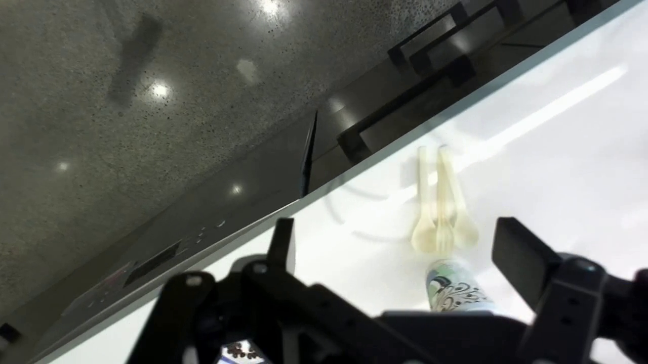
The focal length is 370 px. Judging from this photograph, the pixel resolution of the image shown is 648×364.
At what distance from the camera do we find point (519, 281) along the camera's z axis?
5.43 inches

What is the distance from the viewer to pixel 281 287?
0.105m

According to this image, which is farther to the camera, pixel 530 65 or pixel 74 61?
pixel 74 61

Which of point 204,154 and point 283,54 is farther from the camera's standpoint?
point 204,154

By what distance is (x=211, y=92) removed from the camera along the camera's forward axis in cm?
130.0

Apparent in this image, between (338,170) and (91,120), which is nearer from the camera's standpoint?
(338,170)

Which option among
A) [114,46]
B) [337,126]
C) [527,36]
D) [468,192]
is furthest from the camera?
[114,46]

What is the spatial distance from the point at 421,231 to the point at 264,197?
0.903ft

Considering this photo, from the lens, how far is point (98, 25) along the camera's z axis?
1221 millimetres

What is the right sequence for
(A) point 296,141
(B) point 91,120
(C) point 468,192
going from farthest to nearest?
(B) point 91,120
(A) point 296,141
(C) point 468,192

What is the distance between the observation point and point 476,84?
1.529 ft

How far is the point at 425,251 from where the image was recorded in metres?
0.502

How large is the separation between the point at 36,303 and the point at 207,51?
4.374 ft

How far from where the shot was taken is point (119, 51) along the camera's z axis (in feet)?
4.102

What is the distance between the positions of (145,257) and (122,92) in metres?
0.792

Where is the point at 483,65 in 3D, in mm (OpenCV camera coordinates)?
(216, -163, 509)

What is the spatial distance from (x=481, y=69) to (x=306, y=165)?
1.030 feet

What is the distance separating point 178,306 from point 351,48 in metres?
1.248

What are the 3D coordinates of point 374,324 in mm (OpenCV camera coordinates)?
(11, 32, 85)

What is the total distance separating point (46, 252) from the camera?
1560 millimetres

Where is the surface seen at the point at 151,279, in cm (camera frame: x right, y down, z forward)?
(-27.7, 15.2, 59.0)

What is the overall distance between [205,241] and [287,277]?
517 millimetres

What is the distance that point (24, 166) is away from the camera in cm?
141.2
